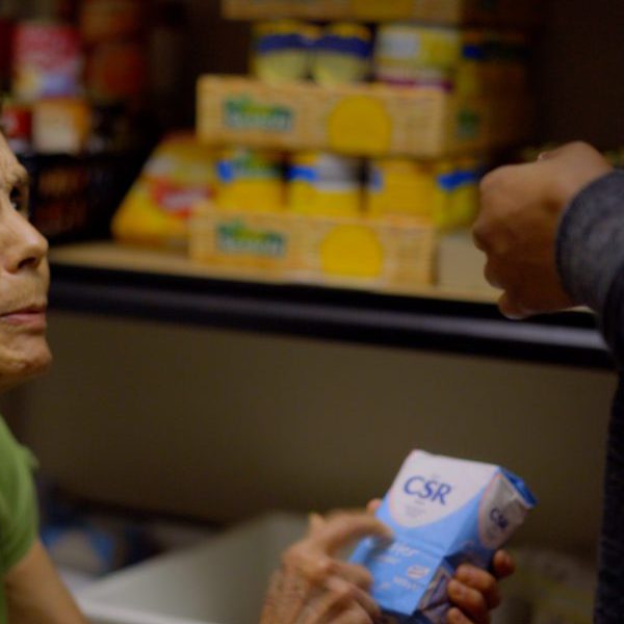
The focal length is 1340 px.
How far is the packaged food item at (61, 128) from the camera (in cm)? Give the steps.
Opposite edges: (31, 125), (91, 125)
Actual span ≈ 8.7 cm
Apparent span = 91 - 31 = 60 px
Depth = focal length · actual span / apparent span = 1340 · 8.7 / 60 = 194.3 cm
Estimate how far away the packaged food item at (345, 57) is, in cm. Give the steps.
Opposite edges: (341, 22), (341, 84)
Actual span ≈ 7.9 cm
Apparent span = 84 - 22 = 62 px
Depth = focal length · actual span / apparent span = 1340 · 7.9 / 62 = 170.7 cm
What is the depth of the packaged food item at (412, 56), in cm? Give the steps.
Opposite edges: (374, 56), (460, 56)
Actual span ≈ 10.6 cm
Apparent span = 460 - 374 = 86 px
Depth = focal length · actual span / apparent span = 1340 · 10.6 / 86 = 165.2 cm
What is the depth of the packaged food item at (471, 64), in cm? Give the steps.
Opposite edges: (472, 32), (467, 96)
Actual span ≈ 8.2 cm
Apparent span = √((472 - 467)² + (96 - 32)²) = 64 px
Depth = focal length · actual span / apparent span = 1340 · 8.2 / 64 = 171.7 cm
